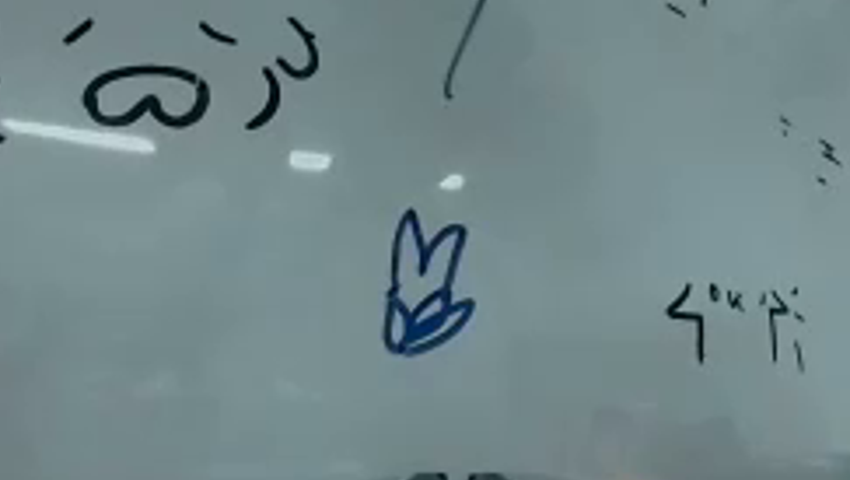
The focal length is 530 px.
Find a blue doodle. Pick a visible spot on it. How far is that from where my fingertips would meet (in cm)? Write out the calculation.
Where the fingertips would meet: at (475, 462), depth ≈ 11.0 cm
Blue doodle: at (425, 285), depth ≈ 13.2 cm
Ahead = object depth - fingertip depth = 13.2 - 11.0 = 2.2 cm
Right of the fingertips ≈ -1.2 cm
Down from the fingertips ≈ -3.7 cm
Total distance = sqrt(ahead^2 + right^2 + down^2) = sqrt(2.2^2 + (-1.2)^2 + (-3.7)^2) = 4.5 cm
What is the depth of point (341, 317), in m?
0.120
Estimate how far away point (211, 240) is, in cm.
11.3
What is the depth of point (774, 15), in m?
0.305
